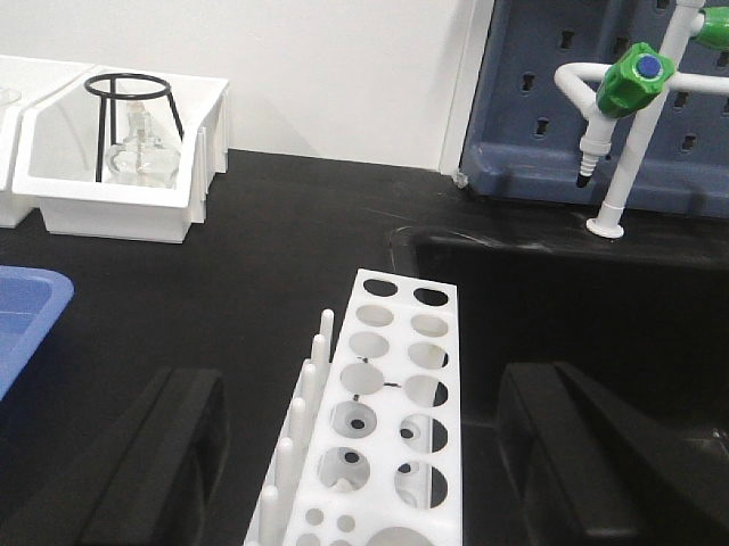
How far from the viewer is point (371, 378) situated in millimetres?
297

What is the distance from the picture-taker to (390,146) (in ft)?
2.620

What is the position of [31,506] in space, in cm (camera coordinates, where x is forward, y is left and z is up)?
(7.3, 4.3, -3.2)

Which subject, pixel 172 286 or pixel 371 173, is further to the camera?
pixel 371 173

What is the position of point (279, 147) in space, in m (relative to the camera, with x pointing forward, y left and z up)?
(0.798, 0.122, 0.158)

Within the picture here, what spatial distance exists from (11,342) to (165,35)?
455 mm

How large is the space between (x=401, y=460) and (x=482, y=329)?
1.500ft

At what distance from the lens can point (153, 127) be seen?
607 mm

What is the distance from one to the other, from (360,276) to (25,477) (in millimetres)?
232

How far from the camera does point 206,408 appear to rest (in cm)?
9.8

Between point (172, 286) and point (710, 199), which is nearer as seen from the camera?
point (172, 286)

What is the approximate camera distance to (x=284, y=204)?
0.670 meters

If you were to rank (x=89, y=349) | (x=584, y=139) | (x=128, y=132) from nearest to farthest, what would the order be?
(x=89, y=349), (x=584, y=139), (x=128, y=132)

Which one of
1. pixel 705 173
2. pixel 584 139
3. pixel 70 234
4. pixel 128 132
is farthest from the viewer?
pixel 705 173

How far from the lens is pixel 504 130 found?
2.483 feet

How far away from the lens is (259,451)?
367 millimetres

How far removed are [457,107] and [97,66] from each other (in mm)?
457

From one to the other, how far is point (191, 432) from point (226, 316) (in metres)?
0.399

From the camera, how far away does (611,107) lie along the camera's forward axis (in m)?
0.443

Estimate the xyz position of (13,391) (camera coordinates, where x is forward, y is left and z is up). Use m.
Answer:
(0.387, 0.240, -0.091)

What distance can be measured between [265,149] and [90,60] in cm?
24.6

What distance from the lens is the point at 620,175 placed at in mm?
658

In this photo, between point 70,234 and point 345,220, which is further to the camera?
point 345,220
